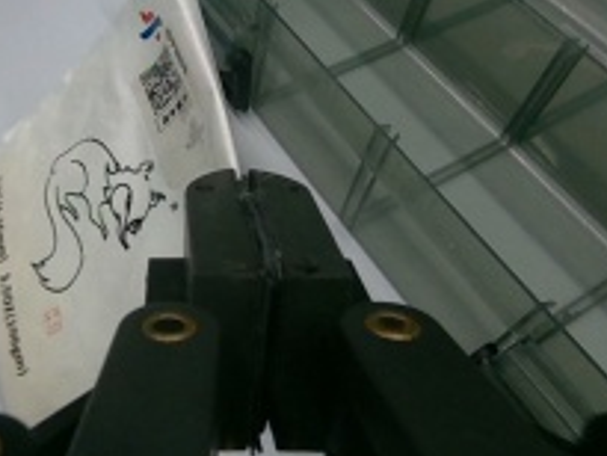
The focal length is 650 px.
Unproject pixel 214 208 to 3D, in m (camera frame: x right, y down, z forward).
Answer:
(-0.012, -0.003, 0.089)

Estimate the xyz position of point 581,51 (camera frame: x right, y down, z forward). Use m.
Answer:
(0.069, -0.045, 0.173)

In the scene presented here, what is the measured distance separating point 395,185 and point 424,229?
1.2cm

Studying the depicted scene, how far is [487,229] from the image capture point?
0.618ft

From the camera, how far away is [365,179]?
15.9cm

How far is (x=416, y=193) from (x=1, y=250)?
0.101 metres

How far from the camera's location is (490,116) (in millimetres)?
208

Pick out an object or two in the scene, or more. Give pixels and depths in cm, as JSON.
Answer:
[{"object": "small white packet", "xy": [93, 232], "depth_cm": 13.1}]

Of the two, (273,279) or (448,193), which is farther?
(448,193)

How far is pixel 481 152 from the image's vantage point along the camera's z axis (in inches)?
7.95

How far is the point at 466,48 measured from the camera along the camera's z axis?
0.666 feet

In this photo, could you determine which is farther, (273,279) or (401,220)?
(401,220)

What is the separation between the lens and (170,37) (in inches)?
4.42

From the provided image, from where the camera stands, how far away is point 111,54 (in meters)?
0.134

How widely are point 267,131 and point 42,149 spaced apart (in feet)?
0.224

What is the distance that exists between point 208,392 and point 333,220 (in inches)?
4.86

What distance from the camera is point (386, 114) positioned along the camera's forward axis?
0.673ft

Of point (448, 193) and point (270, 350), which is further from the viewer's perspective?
point (448, 193)
